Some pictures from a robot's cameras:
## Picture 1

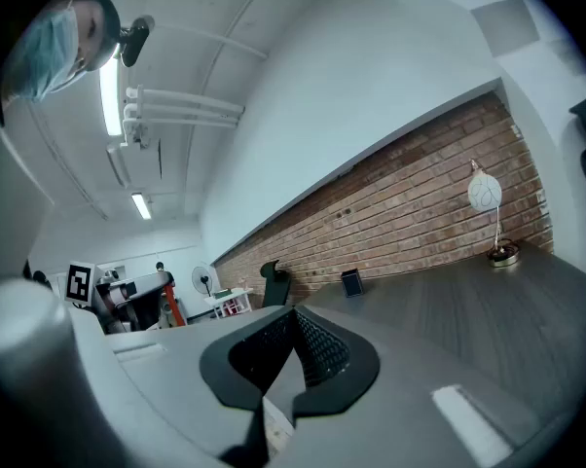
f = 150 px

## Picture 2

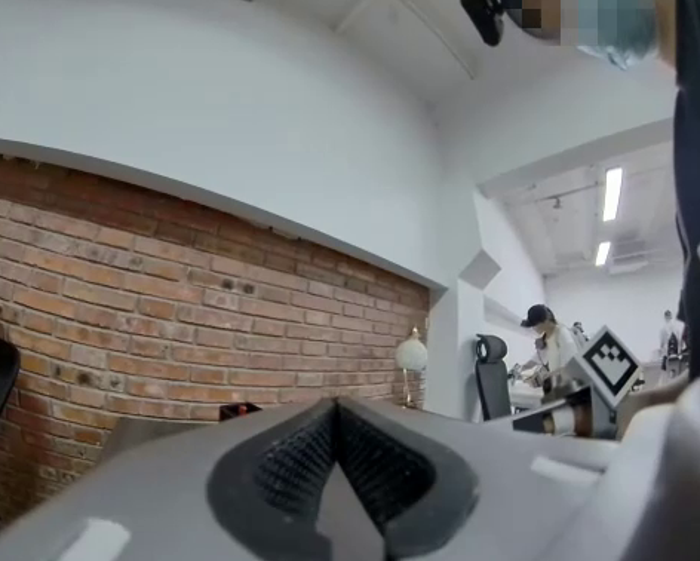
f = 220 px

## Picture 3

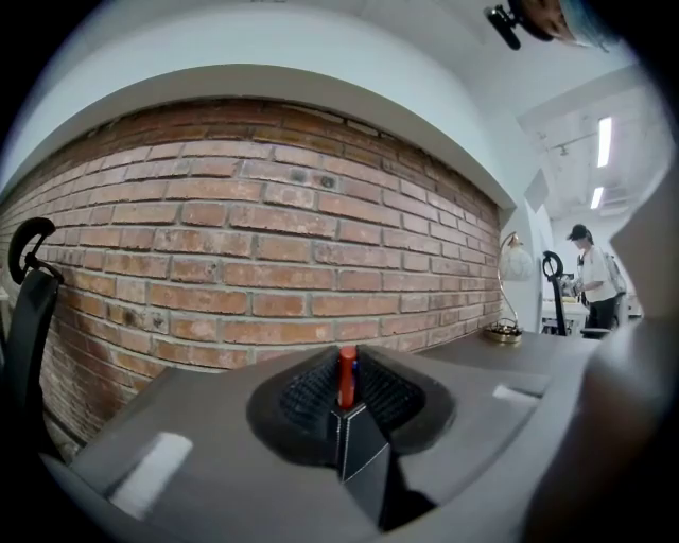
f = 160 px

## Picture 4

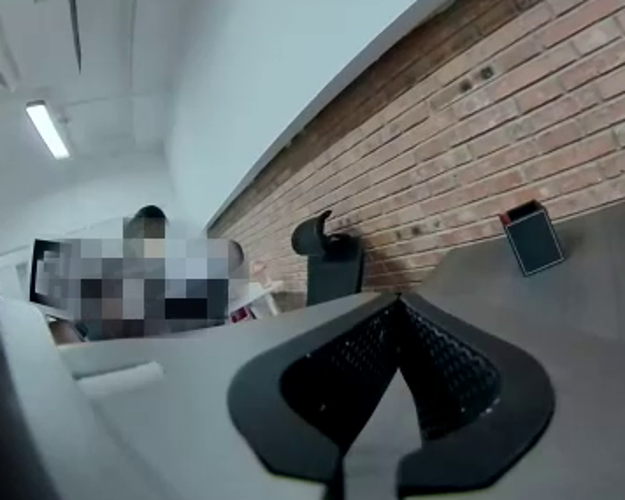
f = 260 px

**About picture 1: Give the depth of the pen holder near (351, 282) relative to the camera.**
Somewhere near 68 centimetres.

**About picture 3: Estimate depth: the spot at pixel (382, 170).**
Looks like 42 centimetres.

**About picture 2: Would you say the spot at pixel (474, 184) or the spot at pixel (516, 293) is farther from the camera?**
I think the spot at pixel (516, 293).

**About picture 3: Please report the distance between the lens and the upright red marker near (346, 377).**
The camera is 10 centimetres from the upright red marker near (346, 377).

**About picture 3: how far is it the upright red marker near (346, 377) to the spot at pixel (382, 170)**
Just about 50 centimetres.

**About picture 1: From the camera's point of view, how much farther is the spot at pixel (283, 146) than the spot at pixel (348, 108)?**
The spot at pixel (283, 146) is 42 centimetres farther back.

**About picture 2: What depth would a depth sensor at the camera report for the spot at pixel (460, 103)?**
Depth: 157 centimetres.

